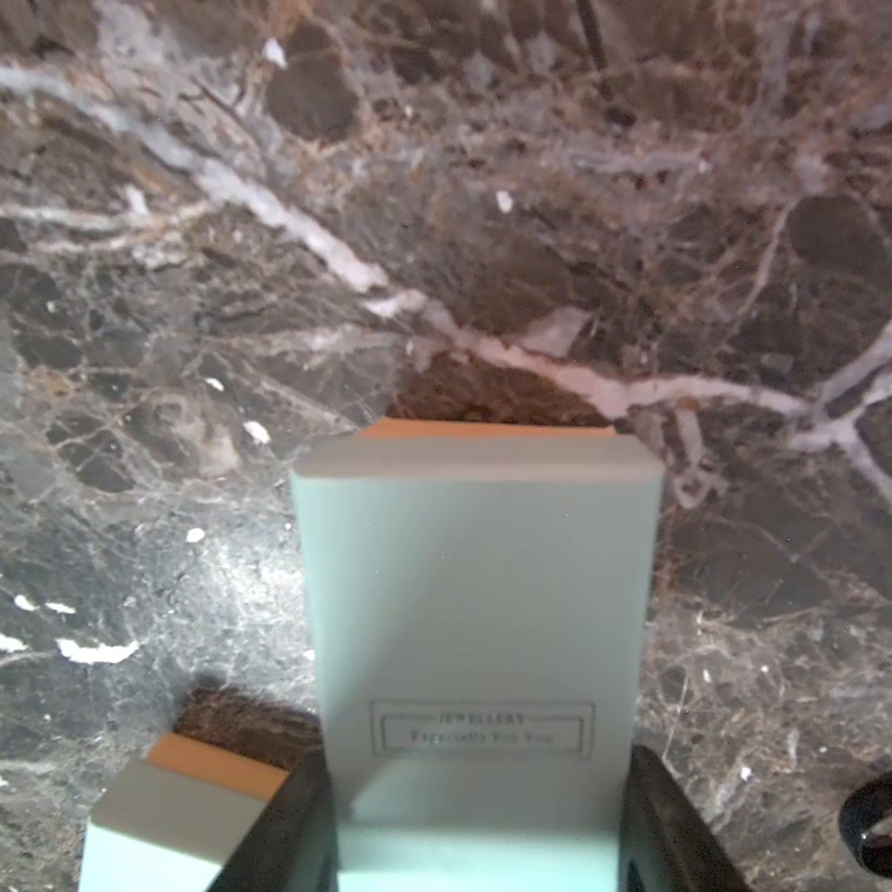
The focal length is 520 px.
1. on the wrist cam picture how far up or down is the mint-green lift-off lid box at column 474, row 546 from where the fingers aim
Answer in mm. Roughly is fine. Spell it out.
forty-six millimetres up
